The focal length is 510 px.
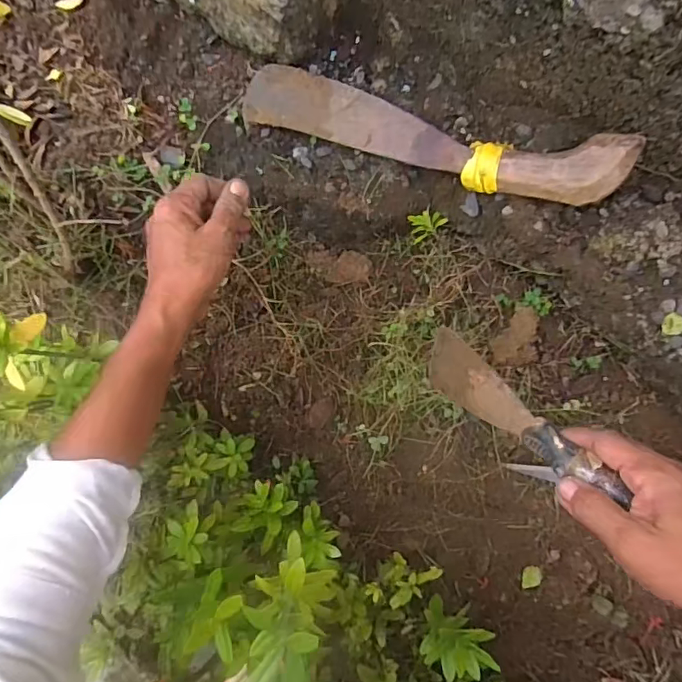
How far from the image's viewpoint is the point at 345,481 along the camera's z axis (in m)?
0.498

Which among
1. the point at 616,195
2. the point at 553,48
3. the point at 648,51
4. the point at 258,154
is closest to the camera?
the point at 648,51

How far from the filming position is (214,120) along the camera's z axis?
0.481 m

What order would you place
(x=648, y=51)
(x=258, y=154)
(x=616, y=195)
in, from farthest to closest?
(x=258, y=154) > (x=616, y=195) > (x=648, y=51)

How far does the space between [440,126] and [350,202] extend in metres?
0.098

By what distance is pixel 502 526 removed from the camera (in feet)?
1.634

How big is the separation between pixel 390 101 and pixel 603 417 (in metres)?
0.354

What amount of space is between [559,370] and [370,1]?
1.194 feet

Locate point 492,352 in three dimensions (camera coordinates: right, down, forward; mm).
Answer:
(145, 11, 488)

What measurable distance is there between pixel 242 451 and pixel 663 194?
15.25 inches

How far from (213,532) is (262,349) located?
19.7 centimetres

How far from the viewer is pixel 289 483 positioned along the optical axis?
1.577 feet

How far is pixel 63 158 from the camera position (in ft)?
1.723

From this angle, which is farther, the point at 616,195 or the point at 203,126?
the point at 203,126

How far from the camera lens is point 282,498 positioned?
387mm

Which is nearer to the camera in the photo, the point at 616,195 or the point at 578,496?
the point at 578,496

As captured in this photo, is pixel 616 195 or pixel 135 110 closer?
pixel 616 195

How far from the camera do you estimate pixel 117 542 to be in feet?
1.001

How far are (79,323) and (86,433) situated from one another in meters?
0.261

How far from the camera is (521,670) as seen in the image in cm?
47.8

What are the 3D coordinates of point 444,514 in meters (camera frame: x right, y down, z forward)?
(0.100, 0.167, 0.489)

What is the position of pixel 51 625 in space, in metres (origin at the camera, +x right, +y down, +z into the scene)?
(-0.149, 0.146, 0.262)

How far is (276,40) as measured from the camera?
435mm
